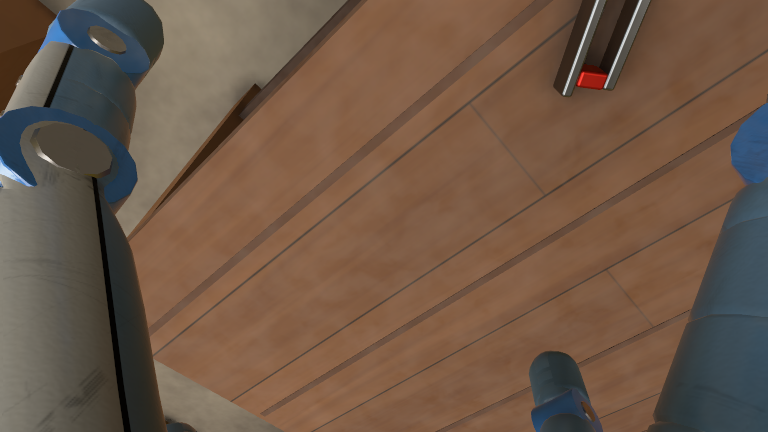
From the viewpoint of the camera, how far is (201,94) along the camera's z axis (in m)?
1.181

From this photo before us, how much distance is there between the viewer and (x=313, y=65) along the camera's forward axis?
0.411m

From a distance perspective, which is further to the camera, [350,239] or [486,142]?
[350,239]

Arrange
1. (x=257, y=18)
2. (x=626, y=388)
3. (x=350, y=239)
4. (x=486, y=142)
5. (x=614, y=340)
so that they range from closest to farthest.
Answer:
(x=486, y=142) < (x=350, y=239) < (x=614, y=340) < (x=626, y=388) < (x=257, y=18)

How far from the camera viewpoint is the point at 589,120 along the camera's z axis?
43.9cm

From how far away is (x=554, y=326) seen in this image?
60.0 cm

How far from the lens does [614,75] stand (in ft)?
1.276

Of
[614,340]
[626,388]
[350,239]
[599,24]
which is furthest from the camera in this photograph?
[626,388]

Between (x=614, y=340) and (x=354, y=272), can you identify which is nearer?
(x=354, y=272)

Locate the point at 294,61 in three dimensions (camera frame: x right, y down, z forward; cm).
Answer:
(-18.7, -32.3, 93.7)

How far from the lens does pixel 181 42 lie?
1109 mm

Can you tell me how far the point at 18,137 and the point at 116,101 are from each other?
2.1 centimetres

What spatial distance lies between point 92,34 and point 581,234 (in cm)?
51.9

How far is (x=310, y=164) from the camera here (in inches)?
18.39

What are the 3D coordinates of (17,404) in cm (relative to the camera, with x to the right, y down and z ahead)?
(-3.4, 1.7, 4.1)

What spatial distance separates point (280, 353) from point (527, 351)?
347mm

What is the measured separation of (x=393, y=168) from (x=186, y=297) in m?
0.320

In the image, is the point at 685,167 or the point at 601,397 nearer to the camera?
the point at 685,167

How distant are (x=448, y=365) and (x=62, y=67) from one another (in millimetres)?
638

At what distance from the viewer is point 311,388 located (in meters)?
0.674

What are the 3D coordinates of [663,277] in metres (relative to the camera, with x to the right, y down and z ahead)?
(0.343, 0.076, 0.551)

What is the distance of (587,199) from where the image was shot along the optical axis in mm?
489

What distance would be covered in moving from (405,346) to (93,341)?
0.603 meters
